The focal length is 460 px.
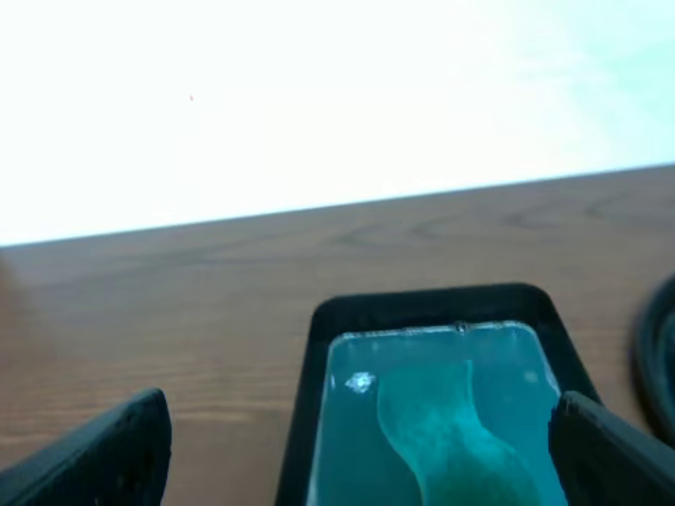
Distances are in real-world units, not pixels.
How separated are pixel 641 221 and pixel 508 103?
20.6 centimetres

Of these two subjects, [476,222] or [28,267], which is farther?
[28,267]

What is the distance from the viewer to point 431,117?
562 millimetres

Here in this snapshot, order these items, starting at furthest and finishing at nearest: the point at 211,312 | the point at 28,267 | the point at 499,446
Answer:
1. the point at 28,267
2. the point at 211,312
3. the point at 499,446

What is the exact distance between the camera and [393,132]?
573 mm

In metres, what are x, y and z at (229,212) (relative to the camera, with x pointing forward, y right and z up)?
(0.644, -0.149, 0.056)

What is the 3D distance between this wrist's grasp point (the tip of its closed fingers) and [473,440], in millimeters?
198

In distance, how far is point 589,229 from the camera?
482mm

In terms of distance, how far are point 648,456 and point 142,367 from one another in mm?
415

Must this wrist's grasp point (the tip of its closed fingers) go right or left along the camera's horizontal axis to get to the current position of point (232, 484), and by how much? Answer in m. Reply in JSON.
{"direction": "left", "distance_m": 0.072}

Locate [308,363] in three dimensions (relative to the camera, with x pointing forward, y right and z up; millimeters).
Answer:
(353, -22, -85)

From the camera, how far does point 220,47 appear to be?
20.91 inches

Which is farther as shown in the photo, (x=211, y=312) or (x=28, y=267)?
(x=28, y=267)

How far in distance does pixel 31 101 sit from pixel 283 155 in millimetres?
313

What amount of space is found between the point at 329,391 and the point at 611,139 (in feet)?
1.607

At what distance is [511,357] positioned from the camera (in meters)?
0.345

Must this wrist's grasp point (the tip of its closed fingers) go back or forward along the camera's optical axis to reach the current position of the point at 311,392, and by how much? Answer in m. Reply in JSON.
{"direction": "forward", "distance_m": 0.242}

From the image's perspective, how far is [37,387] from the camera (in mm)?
412

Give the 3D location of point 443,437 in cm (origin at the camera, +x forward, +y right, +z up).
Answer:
(26.5, 6.3, -10.9)

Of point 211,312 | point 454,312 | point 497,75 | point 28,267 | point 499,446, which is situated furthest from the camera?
point 28,267

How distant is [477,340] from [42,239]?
0.635m

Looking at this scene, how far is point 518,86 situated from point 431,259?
0.802 ft

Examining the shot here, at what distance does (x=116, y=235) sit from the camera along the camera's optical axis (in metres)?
0.662

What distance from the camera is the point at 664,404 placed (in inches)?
11.07

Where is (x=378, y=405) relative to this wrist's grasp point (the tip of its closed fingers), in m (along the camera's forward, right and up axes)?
(0.206, 0.024, -0.067)

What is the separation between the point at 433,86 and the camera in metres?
0.542

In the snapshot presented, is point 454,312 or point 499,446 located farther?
point 454,312
